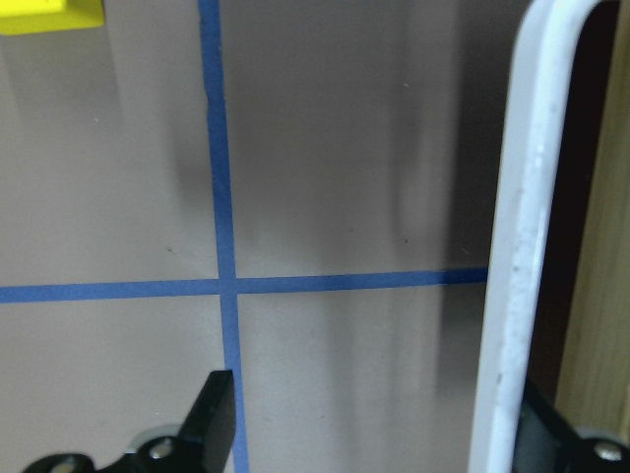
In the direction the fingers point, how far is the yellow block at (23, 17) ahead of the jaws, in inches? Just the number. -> 1.8
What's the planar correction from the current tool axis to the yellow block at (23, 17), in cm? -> left: 13.2, up: 11.8
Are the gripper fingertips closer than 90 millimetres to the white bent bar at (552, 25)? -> nope
